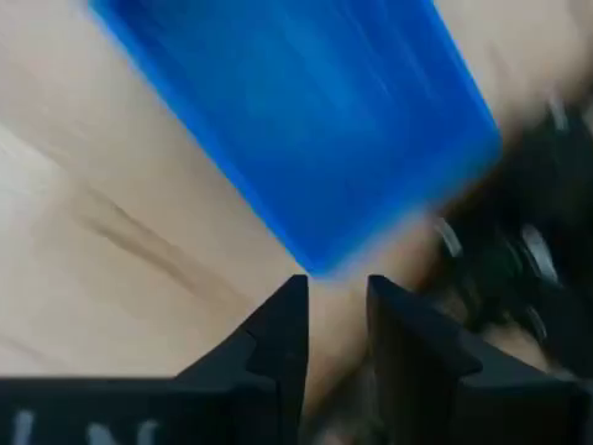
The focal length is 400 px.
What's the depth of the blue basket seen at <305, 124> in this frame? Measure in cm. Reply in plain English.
Around 23.7 cm.
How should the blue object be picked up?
Grip it by its edge
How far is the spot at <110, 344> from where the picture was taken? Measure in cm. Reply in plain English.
Estimated at 23.6 cm.
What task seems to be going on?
The open gripper seems to be moving near a blue tray-like container, though the exact task isn't clear.
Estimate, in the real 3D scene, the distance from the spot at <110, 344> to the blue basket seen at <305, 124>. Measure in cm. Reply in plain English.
They're about 17.3 cm apart.
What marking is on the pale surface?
It has a darker brown, wood-grain-like streak.
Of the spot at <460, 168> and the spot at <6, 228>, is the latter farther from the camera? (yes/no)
No.
